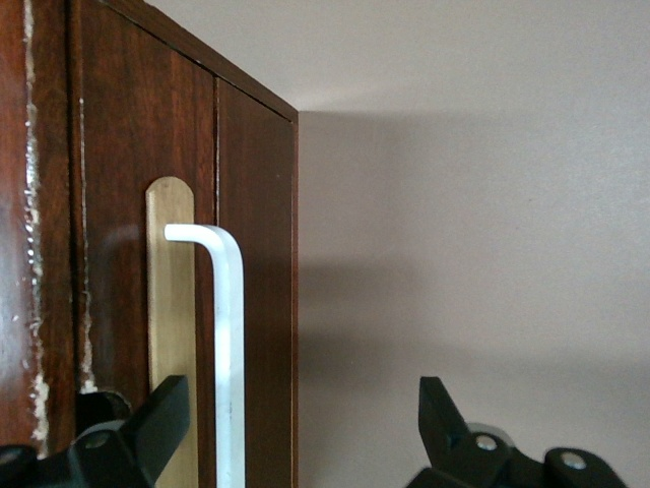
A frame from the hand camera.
The handle at pixel (221, 246) is positioned to the gripper's left.
For the fingers to point right at the handle at pixel (221, 246), the wrist-cam view says move up.
